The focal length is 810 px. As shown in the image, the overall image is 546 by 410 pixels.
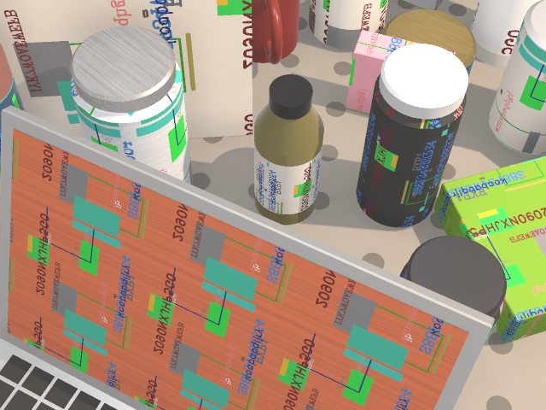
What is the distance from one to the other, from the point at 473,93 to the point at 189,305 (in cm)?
37.4

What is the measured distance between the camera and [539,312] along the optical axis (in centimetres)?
56.3

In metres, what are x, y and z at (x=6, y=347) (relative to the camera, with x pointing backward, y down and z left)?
(-0.570, 0.100, 0.187)

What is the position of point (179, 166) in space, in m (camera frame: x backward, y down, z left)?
(-0.607, -0.028, 0.070)

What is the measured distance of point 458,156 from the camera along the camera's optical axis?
0.69m

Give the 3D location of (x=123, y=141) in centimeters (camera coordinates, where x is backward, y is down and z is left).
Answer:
(-55.4, -4.3, 10.2)

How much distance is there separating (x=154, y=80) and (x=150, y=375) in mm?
192

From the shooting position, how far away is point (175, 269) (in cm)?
47.2

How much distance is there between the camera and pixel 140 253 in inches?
18.83

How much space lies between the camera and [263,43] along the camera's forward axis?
0.72 m

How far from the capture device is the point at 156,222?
1.516 ft

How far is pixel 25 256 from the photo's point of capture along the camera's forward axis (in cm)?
52.3

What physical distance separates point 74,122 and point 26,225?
173mm

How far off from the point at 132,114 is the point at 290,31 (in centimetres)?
23.9

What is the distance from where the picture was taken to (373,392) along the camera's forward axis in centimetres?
45.1

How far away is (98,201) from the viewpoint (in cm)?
47.4

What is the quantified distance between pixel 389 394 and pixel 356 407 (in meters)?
0.03

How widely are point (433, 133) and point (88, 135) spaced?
23.9cm
